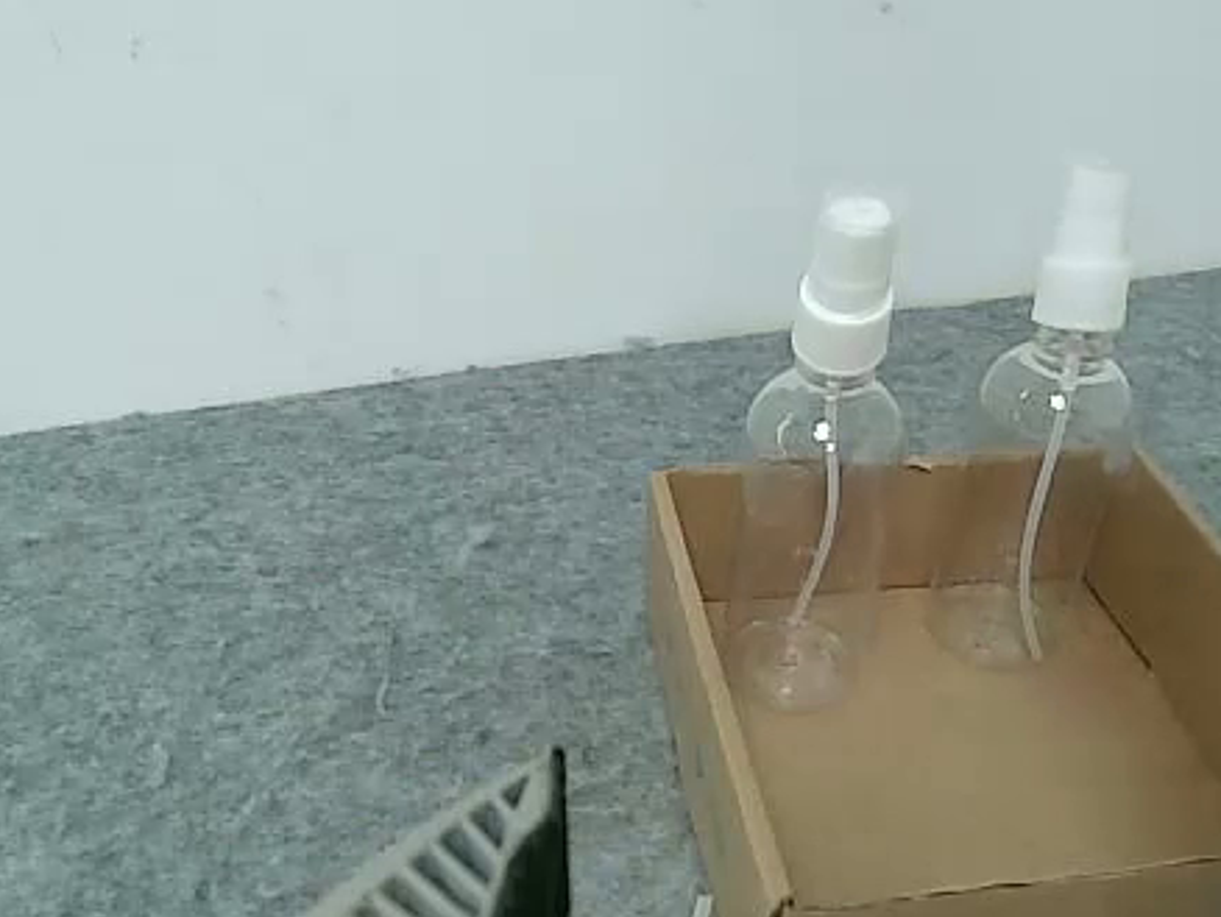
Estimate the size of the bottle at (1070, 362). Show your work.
True size ~ 15.9 cm
Opposite edges: (996, 665), (1117, 173)
Size in pixels = sqrt((1117 - 996)**2 + (665 - 173)**2) = 507 px
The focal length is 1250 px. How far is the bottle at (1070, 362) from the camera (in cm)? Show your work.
Distance = focal length * true size / size in pixels = 1250 * 15.9 / 507 = 39.2 cm
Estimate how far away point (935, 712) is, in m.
0.40
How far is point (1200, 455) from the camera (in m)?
0.52
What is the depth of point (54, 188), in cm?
46.7
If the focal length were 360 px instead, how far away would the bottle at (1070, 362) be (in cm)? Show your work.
Distance = focal length * true size / size in pixels = 360 * 15.9 / 507 = 11.3 cm
